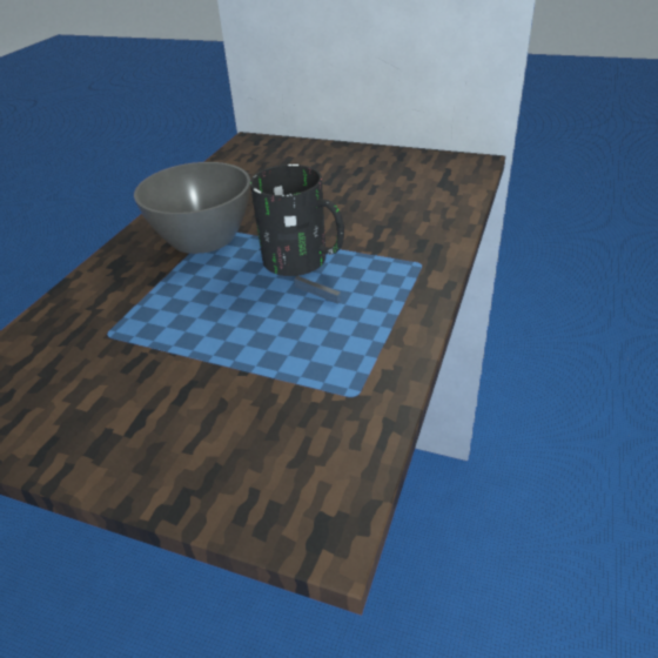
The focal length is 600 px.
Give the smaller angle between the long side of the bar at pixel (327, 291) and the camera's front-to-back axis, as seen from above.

51 degrees

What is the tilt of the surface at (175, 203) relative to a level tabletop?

64 degrees

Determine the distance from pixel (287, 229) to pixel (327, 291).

3.8 in

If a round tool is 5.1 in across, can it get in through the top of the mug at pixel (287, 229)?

No

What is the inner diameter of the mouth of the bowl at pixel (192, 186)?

6.3 in

